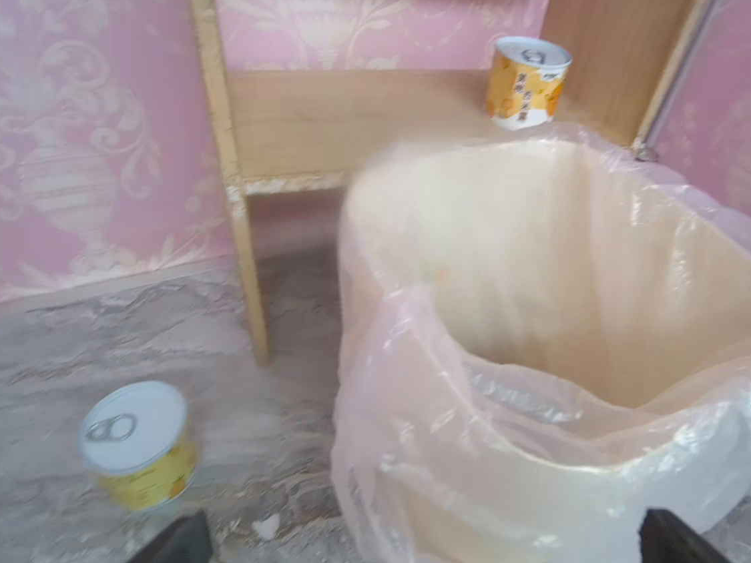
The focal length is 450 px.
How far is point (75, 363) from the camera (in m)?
0.450
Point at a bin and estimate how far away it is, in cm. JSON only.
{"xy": [551, 461], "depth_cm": 15.2}
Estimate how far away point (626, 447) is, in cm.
15.9
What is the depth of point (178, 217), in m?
0.544
